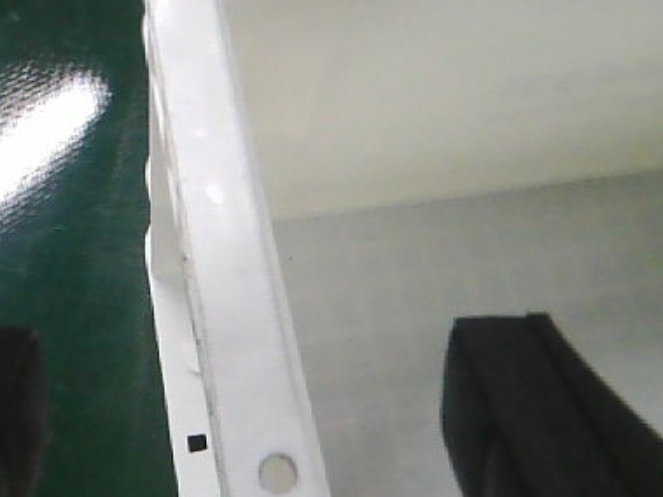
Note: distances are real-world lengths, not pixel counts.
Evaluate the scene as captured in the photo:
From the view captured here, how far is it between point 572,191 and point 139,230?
0.684 feet

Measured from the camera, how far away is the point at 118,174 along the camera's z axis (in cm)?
40.1

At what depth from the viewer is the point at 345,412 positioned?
0.375 m

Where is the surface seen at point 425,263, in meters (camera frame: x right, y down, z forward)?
(0.043, 0.006, 0.405)

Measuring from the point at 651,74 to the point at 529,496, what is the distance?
0.957 ft

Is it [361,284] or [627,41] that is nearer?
[627,41]

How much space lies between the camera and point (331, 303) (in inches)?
15.35

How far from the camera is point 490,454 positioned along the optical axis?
0.317 feet

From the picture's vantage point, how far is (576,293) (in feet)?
1.361

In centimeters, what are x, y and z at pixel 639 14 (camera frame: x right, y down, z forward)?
(10.3, -7.9, 29.7)

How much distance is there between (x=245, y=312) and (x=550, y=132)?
0.810ft

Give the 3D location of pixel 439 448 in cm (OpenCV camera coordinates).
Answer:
(4.4, 8.2, 37.7)

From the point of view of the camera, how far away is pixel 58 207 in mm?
390

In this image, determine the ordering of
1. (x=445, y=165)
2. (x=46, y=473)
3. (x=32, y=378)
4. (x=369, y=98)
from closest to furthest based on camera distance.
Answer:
1. (x=32, y=378)
2. (x=369, y=98)
3. (x=46, y=473)
4. (x=445, y=165)

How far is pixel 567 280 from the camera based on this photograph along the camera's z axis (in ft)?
1.365

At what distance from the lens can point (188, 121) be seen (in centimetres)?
16.8

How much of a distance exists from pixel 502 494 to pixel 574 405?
0.038 ft

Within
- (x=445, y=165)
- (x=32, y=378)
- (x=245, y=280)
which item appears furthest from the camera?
(x=445, y=165)

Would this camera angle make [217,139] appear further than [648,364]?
No

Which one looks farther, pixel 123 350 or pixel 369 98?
pixel 123 350

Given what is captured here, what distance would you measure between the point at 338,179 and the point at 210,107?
0.198m

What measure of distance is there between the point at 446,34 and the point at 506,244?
15.8 cm

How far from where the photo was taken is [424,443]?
377 millimetres
